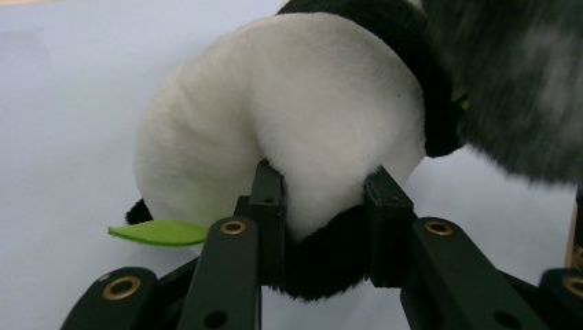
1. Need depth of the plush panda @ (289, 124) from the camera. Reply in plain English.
Roughly 10.0 cm.
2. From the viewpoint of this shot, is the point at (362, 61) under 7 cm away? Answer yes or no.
No
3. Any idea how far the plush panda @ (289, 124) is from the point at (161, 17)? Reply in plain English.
The distance is about 28.4 cm.
